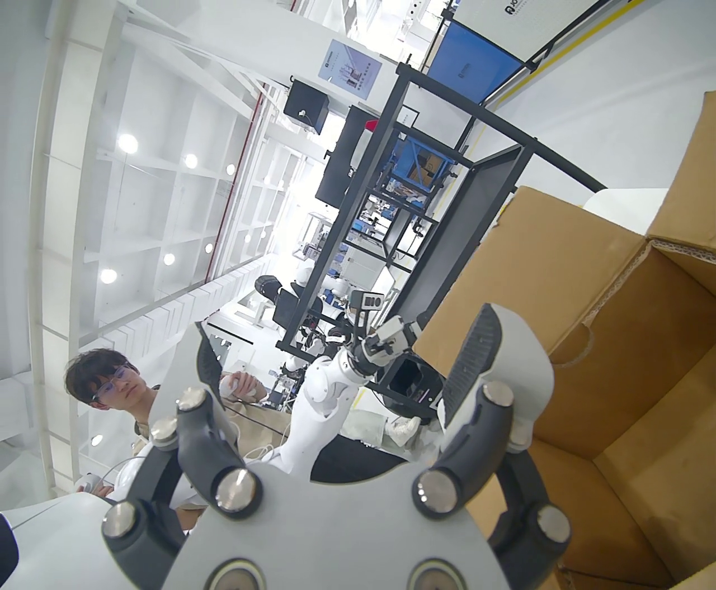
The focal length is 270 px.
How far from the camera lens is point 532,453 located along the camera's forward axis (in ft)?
0.921

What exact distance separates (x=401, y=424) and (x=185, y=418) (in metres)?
1.599

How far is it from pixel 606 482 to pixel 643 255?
0.258 metres

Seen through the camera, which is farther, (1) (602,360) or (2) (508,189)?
(2) (508,189)

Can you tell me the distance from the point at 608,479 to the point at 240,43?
4.424 metres

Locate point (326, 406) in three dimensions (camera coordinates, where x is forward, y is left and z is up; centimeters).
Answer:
(51.1, 4.6, -21.3)

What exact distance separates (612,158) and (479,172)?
35.53 inches

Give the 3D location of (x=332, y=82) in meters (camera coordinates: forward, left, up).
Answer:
(3.058, 0.215, 2.484)

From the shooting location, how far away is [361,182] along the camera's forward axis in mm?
681

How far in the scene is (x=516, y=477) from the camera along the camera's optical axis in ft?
0.243

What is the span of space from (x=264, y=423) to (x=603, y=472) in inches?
33.60

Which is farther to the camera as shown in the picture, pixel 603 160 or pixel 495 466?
pixel 603 160

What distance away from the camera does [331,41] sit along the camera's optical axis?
2.878 metres

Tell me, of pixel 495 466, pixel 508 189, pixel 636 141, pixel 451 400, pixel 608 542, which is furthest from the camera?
pixel 636 141

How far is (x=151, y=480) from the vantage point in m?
0.069

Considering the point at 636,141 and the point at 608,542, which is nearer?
the point at 608,542

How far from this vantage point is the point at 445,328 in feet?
1.036

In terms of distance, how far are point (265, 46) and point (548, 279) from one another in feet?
13.480

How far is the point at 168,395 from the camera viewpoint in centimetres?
8.5

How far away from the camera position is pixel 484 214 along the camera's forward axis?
0.672 meters

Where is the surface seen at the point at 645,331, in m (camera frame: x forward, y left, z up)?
(0.247, -0.291, -0.036)

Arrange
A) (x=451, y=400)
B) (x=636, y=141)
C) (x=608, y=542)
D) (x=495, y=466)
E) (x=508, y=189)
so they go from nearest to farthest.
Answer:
(x=495, y=466) → (x=451, y=400) → (x=608, y=542) → (x=508, y=189) → (x=636, y=141)

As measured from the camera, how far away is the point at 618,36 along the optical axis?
1430mm
